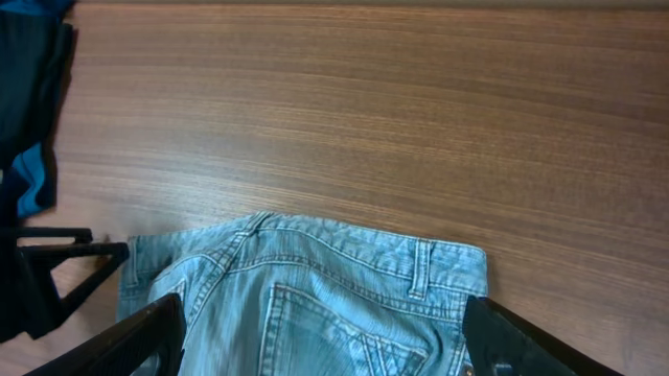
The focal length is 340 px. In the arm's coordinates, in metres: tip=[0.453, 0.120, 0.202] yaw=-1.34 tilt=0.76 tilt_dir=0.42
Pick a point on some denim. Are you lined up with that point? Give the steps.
Denim: pixel (382, 292)
Where the gripper would land if it went straight down: (373, 302)
Gap right in the picture ≈ 0.007 m
Gap up in the picture ≈ 0.008 m
Picture right, in the arm's axes = (cos(yaw), sin(yaw)) = (cos(-1.34), sin(-1.34)) = (0.229, -0.973)
Picture up, in the arm's axes = (-sin(yaw), cos(yaw)) = (0.973, 0.229)
Move = gap right · picture right + gap up · picture up = 0.007 · (0.229, -0.973) + 0.008 · (0.973, 0.229) = (0.009, -0.005) m
Goal = tip + move = (0.453, 0.120) + (0.009, -0.005) = (0.462, 0.115) m
Distance to move = √(0.009² + (-0.005)²) = 0.010 m
Lined up (within 0.02 m)? 0.010 < 0.02, so yes
